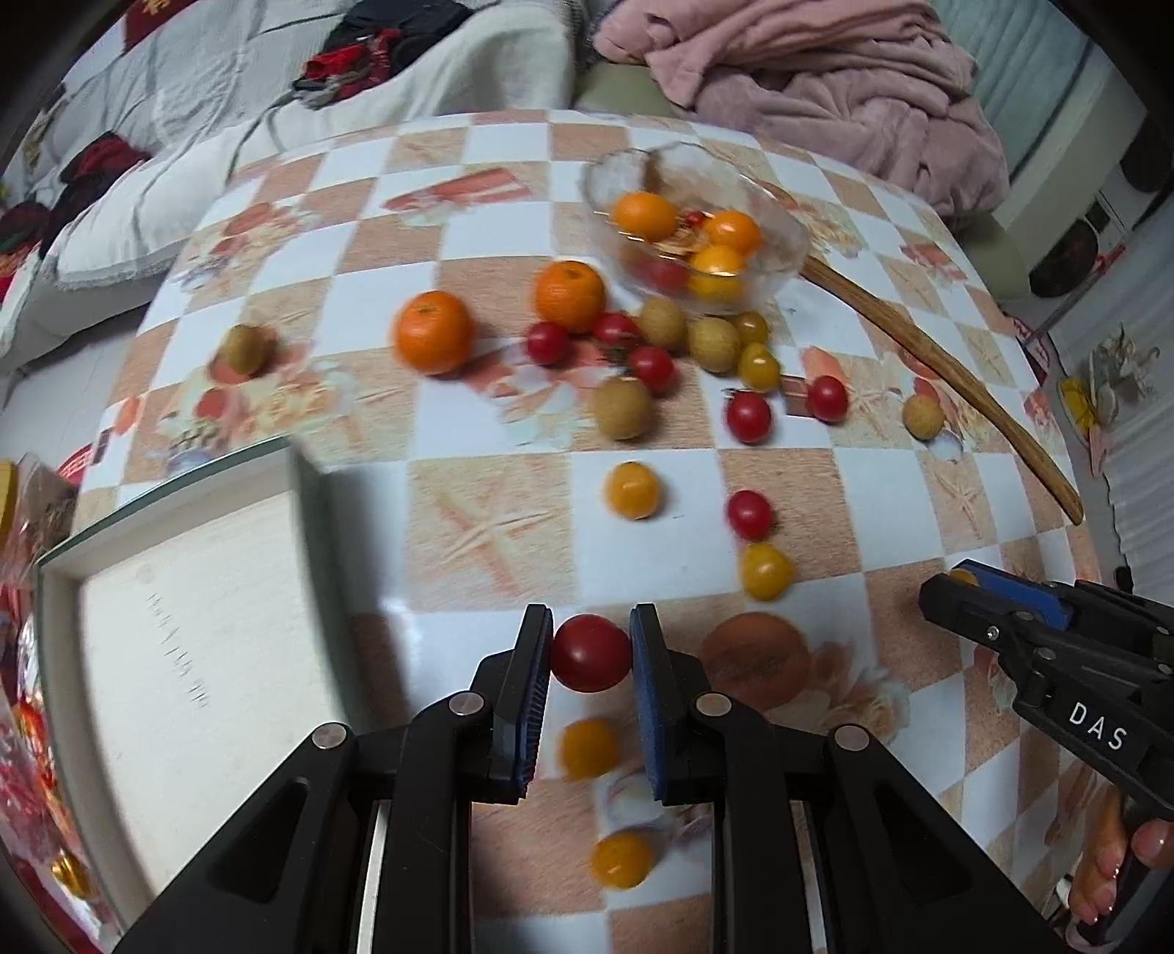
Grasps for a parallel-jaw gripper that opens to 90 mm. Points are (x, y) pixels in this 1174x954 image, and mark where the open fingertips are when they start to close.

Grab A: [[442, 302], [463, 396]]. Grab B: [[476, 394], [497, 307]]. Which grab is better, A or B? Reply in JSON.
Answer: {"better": "A", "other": "slips"}

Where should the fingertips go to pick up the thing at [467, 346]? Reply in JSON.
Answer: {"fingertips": [[379, 369], [499, 330]]}

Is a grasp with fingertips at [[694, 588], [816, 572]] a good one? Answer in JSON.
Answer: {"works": true}

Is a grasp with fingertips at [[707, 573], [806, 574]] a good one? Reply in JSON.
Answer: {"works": true}

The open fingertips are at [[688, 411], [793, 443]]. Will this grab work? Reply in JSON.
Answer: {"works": true}

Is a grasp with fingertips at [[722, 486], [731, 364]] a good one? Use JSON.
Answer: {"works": false, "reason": "blocked"}

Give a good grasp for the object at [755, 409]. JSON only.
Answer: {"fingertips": [[703, 393], [779, 456]]}

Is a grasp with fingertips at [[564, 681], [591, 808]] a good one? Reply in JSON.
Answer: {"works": true}

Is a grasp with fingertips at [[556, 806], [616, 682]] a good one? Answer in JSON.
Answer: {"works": true}

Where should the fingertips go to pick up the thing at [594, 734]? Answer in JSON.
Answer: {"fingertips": [[531, 768], [638, 720]]}

